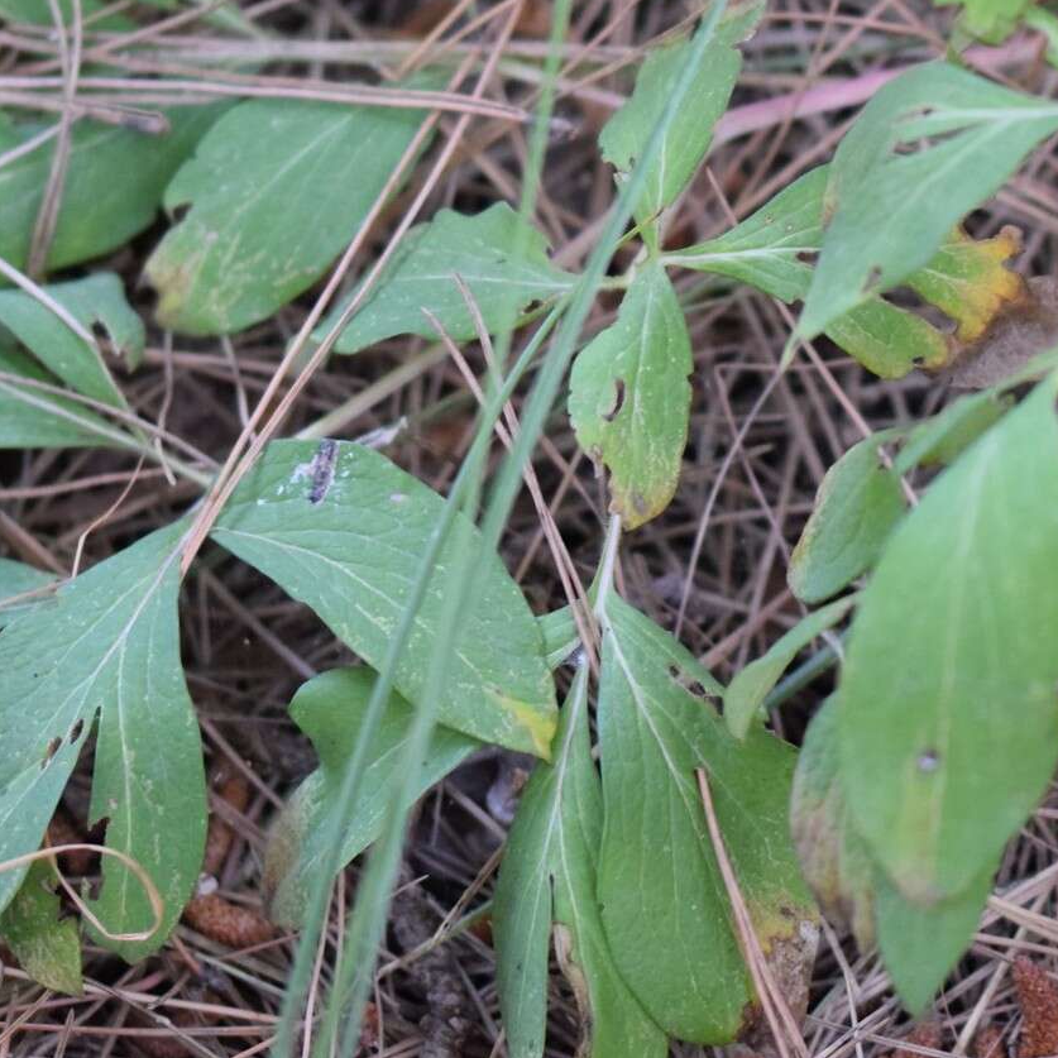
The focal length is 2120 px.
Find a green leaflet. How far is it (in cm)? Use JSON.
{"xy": [966, 659], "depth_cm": 32.3}
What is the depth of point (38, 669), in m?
0.420
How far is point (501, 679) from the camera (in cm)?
39.7
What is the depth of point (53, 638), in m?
0.424
